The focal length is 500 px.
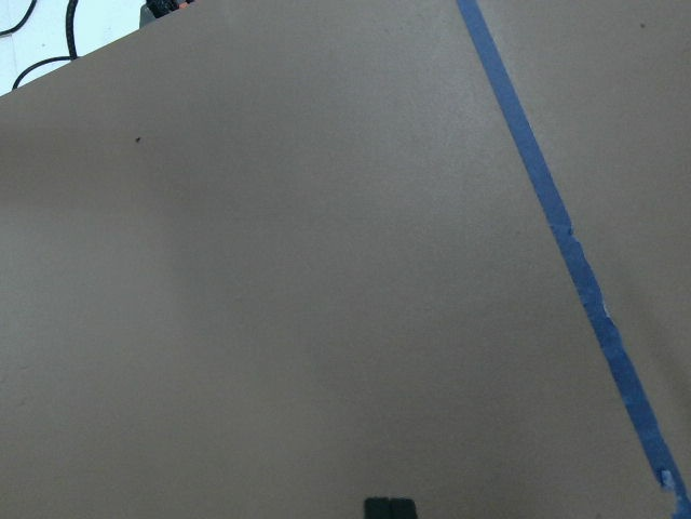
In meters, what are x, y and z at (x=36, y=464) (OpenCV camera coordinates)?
(-0.182, 0.121, 0.292)

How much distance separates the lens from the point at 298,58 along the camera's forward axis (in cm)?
30.4

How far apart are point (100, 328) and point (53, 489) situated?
3.71 inches

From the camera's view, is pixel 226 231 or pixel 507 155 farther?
pixel 226 231

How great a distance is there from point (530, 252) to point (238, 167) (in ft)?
0.566

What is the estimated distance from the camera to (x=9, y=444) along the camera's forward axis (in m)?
0.298

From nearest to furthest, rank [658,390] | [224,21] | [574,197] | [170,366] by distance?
[658,390], [574,197], [170,366], [224,21]

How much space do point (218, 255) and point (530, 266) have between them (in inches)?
6.74

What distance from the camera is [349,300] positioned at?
26.7 cm

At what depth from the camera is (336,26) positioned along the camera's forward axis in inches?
11.88

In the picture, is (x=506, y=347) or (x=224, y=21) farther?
(x=224, y=21)

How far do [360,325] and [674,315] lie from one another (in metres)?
0.148

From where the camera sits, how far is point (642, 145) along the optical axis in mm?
247

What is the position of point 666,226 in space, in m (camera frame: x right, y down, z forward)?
(0.152, -0.015, 0.237)

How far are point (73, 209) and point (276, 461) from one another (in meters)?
0.205

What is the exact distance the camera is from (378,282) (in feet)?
0.870

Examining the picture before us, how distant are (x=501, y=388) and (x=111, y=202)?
25.5 centimetres

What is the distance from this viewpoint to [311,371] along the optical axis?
0.867 feet

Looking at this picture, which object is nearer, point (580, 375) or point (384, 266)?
point (580, 375)

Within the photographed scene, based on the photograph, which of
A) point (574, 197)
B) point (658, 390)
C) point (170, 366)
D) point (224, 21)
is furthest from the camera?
point (224, 21)

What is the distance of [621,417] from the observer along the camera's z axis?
0.742 ft

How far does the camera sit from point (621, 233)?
0.242 metres

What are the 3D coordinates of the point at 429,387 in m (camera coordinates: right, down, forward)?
(0.041, 0.065, 0.249)
